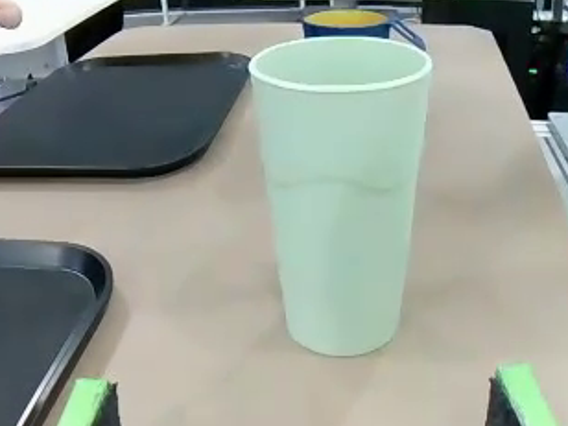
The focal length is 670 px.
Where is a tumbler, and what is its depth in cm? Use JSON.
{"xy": [340, 196], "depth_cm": 31.1}
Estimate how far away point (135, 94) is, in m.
0.76
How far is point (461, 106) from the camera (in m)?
0.69
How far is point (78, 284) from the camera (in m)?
0.43
